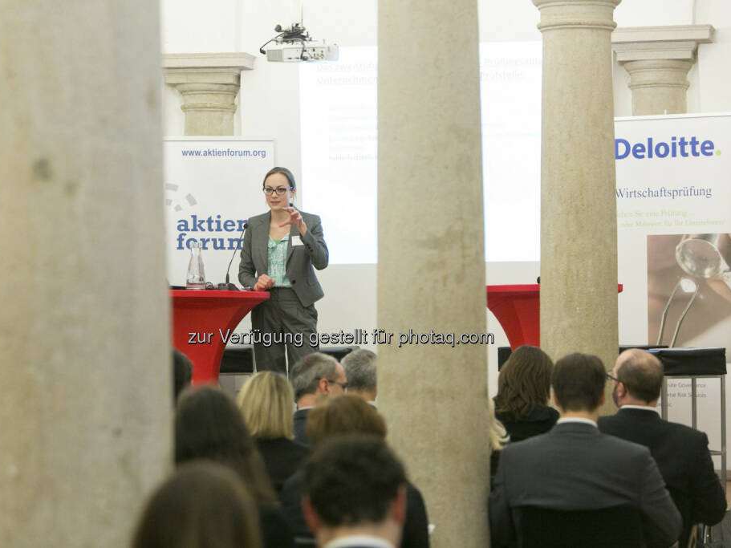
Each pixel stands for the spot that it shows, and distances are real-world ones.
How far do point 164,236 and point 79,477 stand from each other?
0.49 m

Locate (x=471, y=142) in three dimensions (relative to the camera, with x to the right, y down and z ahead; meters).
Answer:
(0.34, -0.42, 7.10)

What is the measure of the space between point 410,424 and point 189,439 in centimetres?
246

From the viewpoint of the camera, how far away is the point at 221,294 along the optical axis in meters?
10.6

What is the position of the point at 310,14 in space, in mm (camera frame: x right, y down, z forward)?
(-475, -2263, 19326)

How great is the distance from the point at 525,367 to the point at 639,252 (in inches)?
318

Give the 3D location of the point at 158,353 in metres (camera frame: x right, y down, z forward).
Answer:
(-0.33, 0.13, 3.51)

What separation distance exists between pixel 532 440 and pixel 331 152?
12.2m

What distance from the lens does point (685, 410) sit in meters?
15.8

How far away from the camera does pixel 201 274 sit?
12368mm

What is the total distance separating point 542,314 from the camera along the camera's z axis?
11235 millimetres

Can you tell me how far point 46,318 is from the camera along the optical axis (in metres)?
3.27

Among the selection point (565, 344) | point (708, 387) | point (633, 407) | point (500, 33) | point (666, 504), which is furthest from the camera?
point (500, 33)

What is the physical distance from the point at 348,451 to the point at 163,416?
0.38 m

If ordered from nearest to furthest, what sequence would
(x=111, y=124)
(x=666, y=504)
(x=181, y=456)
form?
(x=111, y=124), (x=181, y=456), (x=666, y=504)

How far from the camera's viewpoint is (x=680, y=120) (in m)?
15.9

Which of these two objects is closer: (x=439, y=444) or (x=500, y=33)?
(x=439, y=444)

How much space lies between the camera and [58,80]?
3.32 meters

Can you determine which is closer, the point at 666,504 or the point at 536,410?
the point at 666,504

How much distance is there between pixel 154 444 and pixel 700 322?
42.7ft

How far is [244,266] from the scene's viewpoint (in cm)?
1260

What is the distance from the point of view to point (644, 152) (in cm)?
1614

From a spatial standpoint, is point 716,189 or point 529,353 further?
point 716,189
